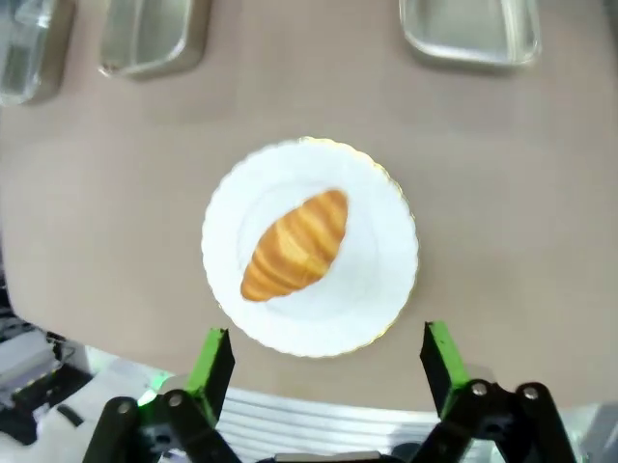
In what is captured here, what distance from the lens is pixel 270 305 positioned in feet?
1.195

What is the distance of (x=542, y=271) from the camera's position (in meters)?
0.304

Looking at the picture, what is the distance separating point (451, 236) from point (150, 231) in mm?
339

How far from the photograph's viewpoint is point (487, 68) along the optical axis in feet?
0.938

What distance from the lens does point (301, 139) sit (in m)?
0.338

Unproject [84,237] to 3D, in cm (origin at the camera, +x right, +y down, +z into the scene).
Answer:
(-31.7, -0.1, 42.1)

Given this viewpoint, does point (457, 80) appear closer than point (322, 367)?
Yes

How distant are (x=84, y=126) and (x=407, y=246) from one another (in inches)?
17.34

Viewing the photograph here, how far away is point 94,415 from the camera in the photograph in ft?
1.540

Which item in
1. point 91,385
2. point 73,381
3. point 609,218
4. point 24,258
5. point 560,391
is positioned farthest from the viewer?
point 73,381

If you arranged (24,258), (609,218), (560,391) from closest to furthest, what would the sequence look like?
(609,218) → (560,391) → (24,258)

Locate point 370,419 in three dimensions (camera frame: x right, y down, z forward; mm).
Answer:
(104, 309, 536)

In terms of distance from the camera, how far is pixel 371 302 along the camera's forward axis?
338 mm

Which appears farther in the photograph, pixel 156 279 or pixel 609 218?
pixel 156 279

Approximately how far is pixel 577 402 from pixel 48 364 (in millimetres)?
2463

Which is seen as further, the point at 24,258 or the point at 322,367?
the point at 24,258

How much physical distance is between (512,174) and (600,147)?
11.9 centimetres

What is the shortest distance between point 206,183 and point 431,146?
237 mm

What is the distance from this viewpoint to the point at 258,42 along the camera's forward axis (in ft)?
1.088

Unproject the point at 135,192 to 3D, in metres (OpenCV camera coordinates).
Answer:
(-0.213, -0.057, 0.390)

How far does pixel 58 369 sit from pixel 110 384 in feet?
5.418

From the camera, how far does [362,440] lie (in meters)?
0.547

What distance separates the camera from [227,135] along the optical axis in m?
0.354
